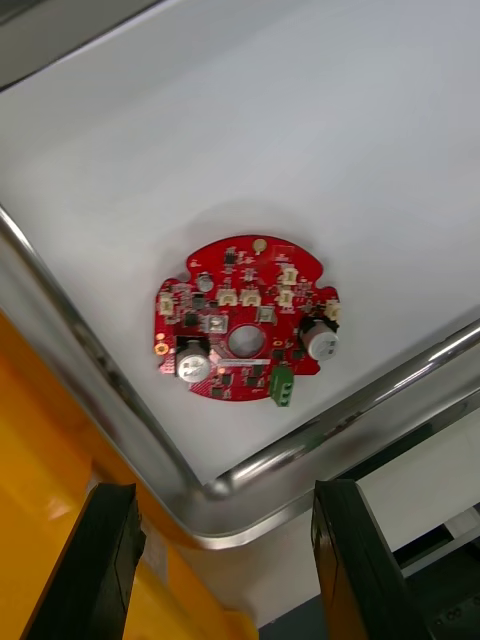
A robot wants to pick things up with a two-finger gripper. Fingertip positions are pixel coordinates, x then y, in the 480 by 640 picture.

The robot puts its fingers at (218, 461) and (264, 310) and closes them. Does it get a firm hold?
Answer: No

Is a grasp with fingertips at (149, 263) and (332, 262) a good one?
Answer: Yes

